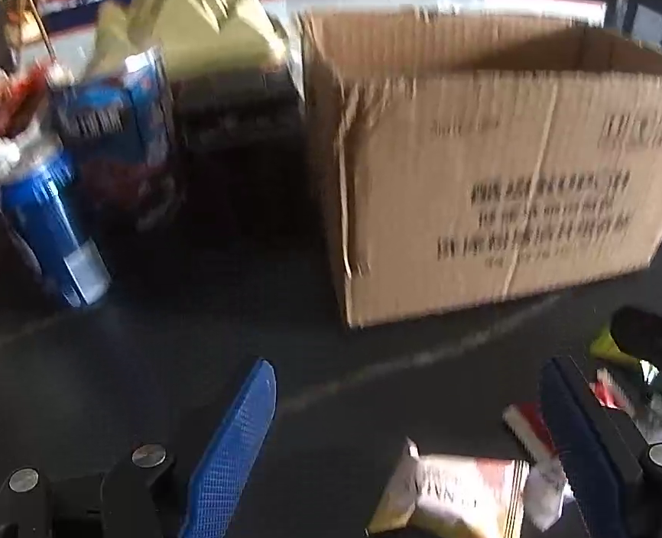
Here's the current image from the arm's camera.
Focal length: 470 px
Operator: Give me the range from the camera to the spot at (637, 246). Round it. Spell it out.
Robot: Twenty-seven centimetres
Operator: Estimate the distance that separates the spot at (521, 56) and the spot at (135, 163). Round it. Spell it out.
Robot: Thirty centimetres
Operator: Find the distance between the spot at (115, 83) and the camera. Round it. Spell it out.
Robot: Twenty-seven centimetres
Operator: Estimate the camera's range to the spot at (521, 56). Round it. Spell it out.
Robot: Thirty-one centimetres
